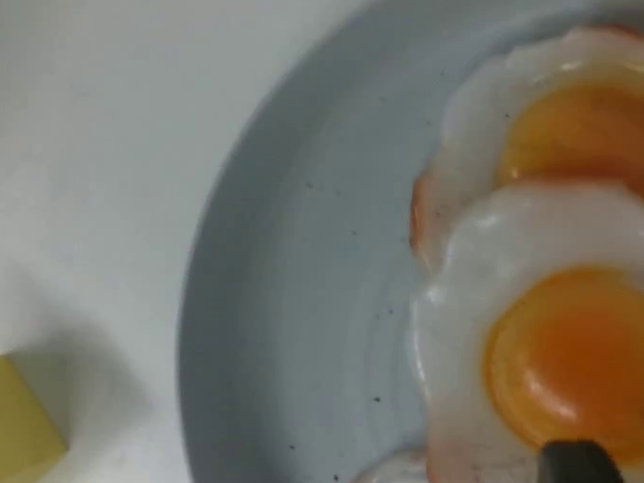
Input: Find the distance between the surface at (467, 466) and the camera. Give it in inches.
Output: 7.0 inches.
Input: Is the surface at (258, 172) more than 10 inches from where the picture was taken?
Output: No.
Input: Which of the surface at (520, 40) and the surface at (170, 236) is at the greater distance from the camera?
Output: The surface at (170, 236).
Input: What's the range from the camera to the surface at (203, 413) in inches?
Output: 8.2 inches.
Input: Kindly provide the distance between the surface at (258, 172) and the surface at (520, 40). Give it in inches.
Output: 2.6 inches.
